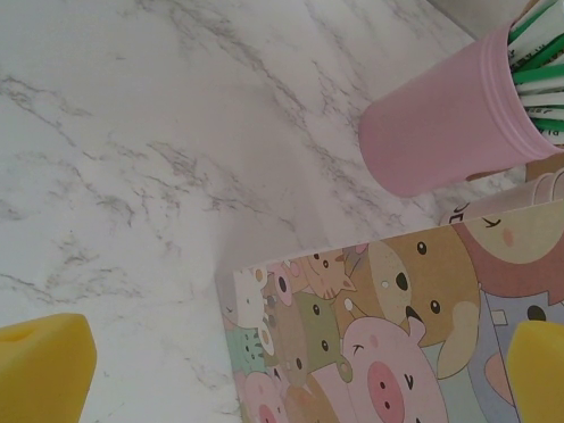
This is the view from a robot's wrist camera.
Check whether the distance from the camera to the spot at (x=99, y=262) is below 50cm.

yep

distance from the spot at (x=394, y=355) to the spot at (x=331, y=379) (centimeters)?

The distance is about 4.9cm.

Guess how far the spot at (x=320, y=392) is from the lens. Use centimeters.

About 22.6cm.

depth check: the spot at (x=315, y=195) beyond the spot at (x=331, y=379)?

yep

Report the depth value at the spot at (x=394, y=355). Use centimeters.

Estimated at 17.8cm.

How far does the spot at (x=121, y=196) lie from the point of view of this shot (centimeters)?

Approximately 30.1cm.

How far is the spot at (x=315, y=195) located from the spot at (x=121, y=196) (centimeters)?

About 16.2cm, straight-line.

